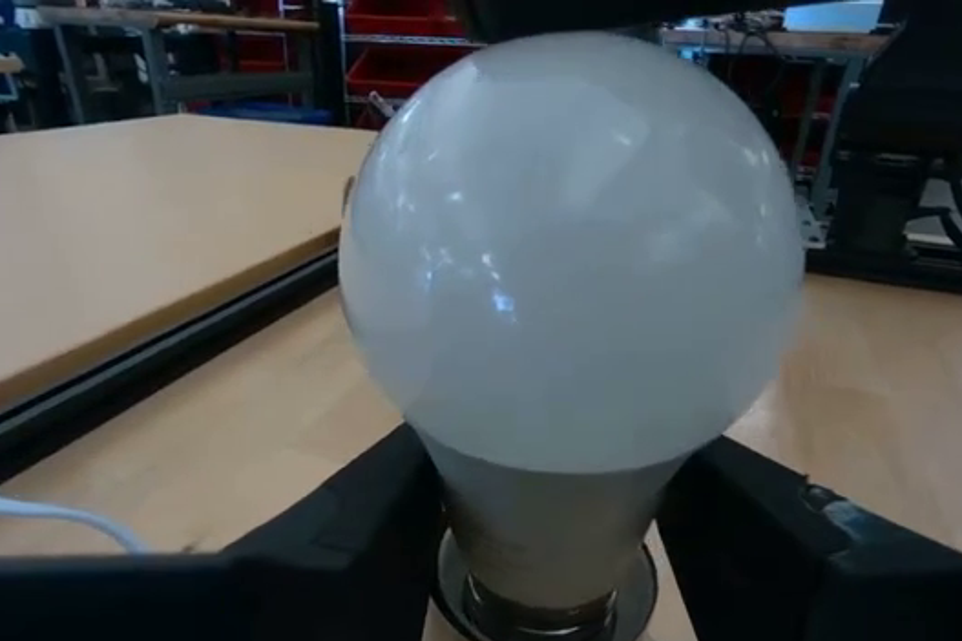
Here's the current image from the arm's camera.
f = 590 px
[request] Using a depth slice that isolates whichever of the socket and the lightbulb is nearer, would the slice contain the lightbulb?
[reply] yes
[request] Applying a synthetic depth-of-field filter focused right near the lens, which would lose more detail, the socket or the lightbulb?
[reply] the socket
